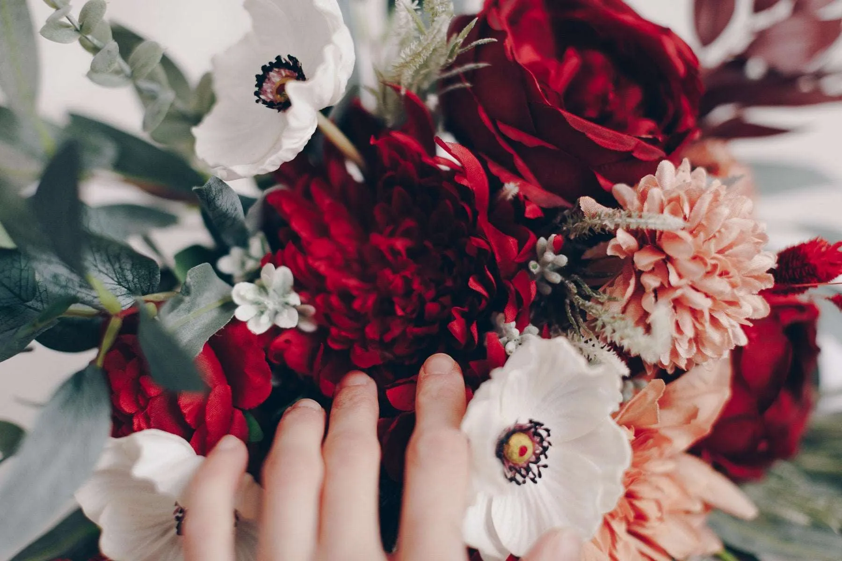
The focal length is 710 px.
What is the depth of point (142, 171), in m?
0.299
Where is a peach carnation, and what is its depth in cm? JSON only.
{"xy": [690, 262], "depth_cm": 23.3}
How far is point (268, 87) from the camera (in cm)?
26.8
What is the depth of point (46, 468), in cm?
22.4
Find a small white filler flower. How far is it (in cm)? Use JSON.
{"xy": [272, 302], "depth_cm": 26.5}
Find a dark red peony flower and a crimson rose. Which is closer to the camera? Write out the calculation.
Dark red peony flower: at (395, 262), depth: about 26.7 cm
Crimson rose: at (767, 393), depth: about 32.5 cm
Depths: 26.7 < 32.5
Closer: dark red peony flower
